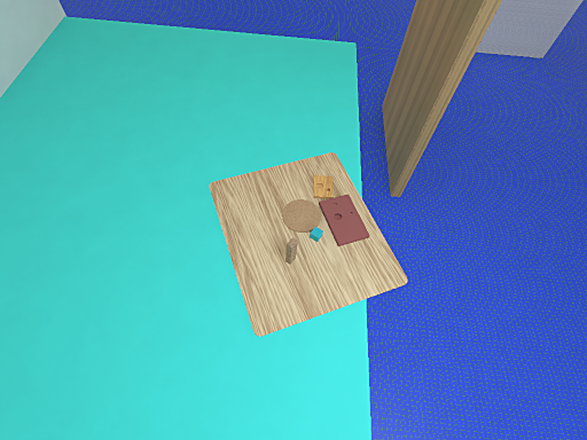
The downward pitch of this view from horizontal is 58°.
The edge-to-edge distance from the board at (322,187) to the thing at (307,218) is 1.7cm.
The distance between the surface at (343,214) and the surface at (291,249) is 20.3cm.
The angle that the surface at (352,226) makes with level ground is 0°.
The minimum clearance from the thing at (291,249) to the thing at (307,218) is 6.6cm.
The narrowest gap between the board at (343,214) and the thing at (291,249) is 10.9cm.
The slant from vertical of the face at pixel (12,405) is 90°.
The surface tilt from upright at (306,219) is 90°.
